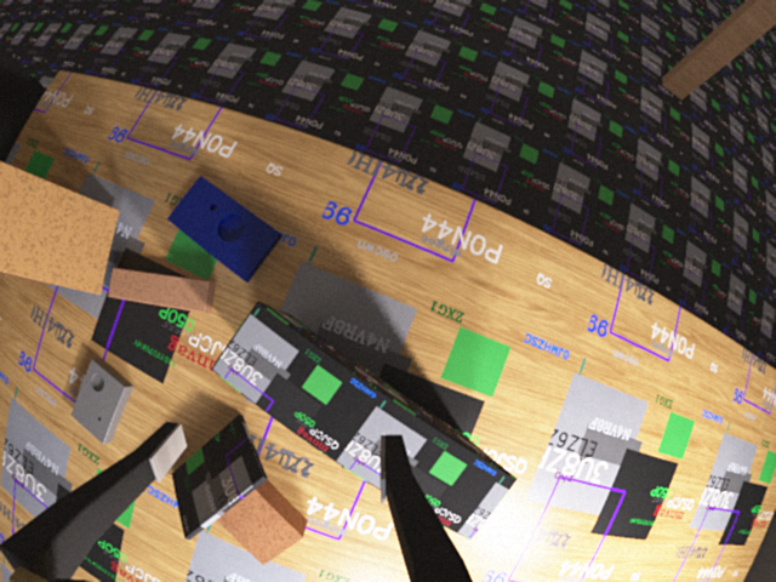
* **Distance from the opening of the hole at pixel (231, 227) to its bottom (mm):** 7
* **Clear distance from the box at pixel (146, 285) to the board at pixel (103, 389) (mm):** 61
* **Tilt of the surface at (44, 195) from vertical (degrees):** 24
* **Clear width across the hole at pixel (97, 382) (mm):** 17
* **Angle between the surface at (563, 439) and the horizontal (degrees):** 0
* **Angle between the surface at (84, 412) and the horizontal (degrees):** 0
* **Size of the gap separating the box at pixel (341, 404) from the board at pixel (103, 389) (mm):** 130
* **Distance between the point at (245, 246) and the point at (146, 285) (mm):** 97
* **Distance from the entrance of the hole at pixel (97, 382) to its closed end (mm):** 5
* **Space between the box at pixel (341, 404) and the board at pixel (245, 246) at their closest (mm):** 48
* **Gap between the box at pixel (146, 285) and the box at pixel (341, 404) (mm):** 59
